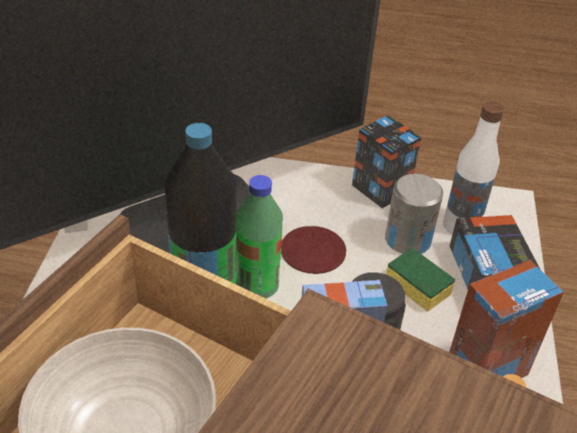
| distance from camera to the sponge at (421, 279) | 1.116 m |
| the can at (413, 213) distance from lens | 1.136 m |
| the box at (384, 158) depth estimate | 1.218 m |
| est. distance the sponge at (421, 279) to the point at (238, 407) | 0.519 m |
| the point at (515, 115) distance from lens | 2.617 m |
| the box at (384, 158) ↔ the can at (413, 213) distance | 0.124 m |
